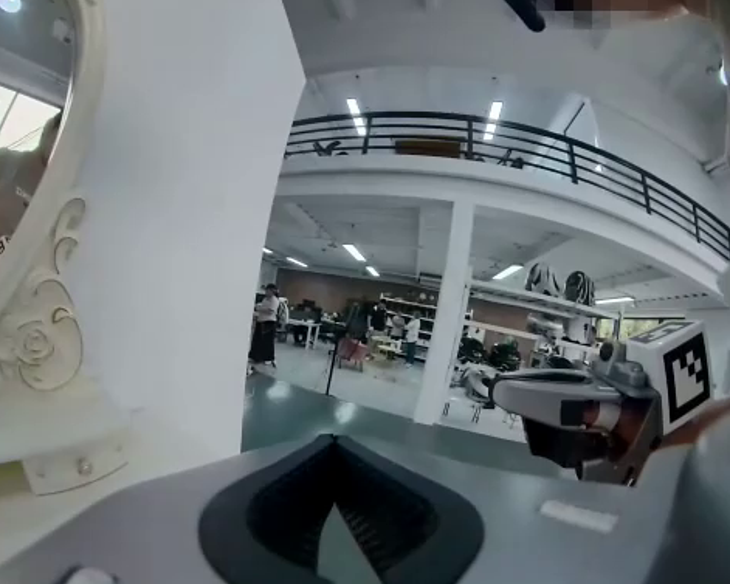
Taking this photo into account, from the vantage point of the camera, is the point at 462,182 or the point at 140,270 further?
the point at 462,182

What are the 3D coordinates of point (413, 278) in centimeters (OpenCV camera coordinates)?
(94.4, -28.1, 463.8)

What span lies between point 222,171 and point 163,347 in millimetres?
471

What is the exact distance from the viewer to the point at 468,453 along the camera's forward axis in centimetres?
173.1

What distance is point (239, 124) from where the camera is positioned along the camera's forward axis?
1.757 ft

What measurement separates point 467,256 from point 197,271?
2.242m

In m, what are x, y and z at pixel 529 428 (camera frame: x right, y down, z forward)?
(0.141, 0.107, 0.157)

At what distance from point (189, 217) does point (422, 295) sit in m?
4.382

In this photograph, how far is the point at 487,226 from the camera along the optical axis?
2984 mm

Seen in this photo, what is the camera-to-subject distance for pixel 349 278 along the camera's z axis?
4.717 meters

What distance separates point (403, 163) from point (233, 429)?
105.76 inches

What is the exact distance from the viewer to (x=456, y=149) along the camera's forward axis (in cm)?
255.4

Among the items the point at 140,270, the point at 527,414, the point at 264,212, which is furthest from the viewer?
the point at 264,212

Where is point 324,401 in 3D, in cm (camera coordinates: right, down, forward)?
(-41.0, 116.6, 226.9)

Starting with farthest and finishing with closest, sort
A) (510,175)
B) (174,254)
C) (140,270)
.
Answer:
1. (510,175)
2. (174,254)
3. (140,270)

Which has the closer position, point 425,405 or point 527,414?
point 527,414

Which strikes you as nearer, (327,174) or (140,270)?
(140,270)

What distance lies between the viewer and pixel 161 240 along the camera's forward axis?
37.9cm

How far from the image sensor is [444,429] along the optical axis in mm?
2148

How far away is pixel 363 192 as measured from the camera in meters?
2.527

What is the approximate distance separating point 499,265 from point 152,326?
4656 millimetres

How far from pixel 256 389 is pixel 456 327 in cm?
211.4

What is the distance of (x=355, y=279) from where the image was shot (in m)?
4.713
